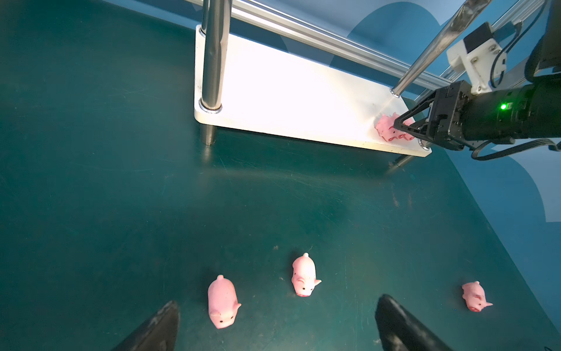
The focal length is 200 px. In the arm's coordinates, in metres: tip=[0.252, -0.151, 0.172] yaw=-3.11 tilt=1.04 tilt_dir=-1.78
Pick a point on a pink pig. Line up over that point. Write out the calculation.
Pink pig: pixel (223, 299)
Spot straight below the gripper: (225, 311)
Offset right in the image ≈ -0.005 m
Offset up in the image ≈ 0.011 m
Image right, in the arm's axes = (cos(yaw), sin(yaw)) = (cos(-3.11), sin(-3.11)) = (-1.000, -0.032)
Image up, in the arm's axes = (-sin(yaw), cos(yaw)) = (0.032, -1.000)
Move = offset right × image right + offset up × image up = -0.005 × (-1.000, -0.032) + 0.011 × (0.032, -1.000) = (0.005, -0.011) m
New position = tip + move = (0.252, -0.151) + (0.005, -0.011) = (0.257, -0.162) m
Length of the move = √(0.005² + (-0.011)²) = 0.012 m
Lined up to begin with (within 0.02 m)? 0.012 < 0.02, so yes
